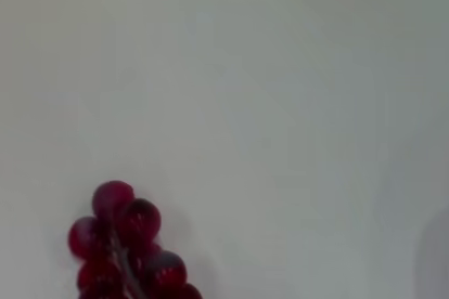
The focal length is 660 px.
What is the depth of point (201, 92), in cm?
29.0
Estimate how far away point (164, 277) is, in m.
0.236
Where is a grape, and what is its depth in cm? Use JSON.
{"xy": [113, 196], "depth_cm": 24.7}
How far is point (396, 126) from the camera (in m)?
0.299
